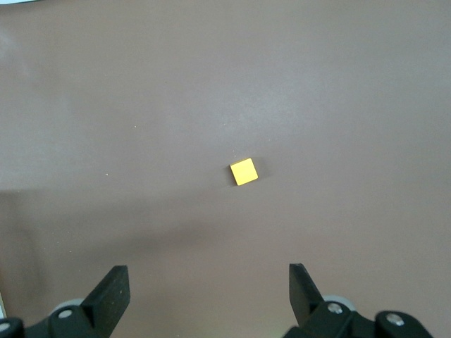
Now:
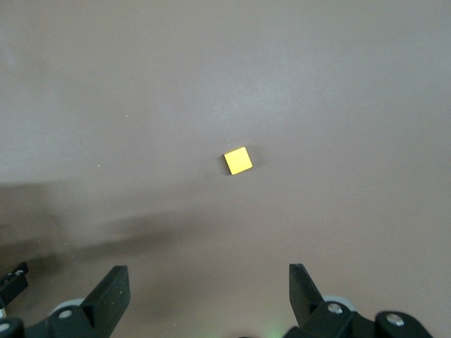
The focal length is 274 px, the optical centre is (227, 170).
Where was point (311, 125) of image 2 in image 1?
[317, 138]
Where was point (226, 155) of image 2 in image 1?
[232, 166]
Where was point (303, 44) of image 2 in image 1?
[309, 59]
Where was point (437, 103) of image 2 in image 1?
[441, 118]
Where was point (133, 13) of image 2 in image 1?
[145, 28]
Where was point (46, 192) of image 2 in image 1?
[53, 200]
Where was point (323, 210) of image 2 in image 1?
[328, 223]
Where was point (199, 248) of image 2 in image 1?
[204, 258]
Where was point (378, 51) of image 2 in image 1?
[382, 66]
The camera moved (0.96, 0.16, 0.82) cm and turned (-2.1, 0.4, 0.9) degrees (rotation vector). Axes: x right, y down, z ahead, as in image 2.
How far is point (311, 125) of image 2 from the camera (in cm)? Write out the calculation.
Match in image 1: (317, 138)
Lens distortion: small
Without the rotation = (317, 138) rotated by (2.1, -0.4, -0.9) degrees = (315, 126)
Parallax in x = 315 - 311 = 4 px, too small to triangulate
Estimated depth ≈ 66.3 cm
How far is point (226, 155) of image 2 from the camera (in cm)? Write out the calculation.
Match in image 1: (232, 166)
Lens distortion: small
Without the rotation = (232, 166) rotated by (2.1, -0.4, -0.9) degrees = (230, 156)
Parallax in x = 230 - 226 = 4 px, too small to triangulate
Estimated depth ≈ 65.5 cm
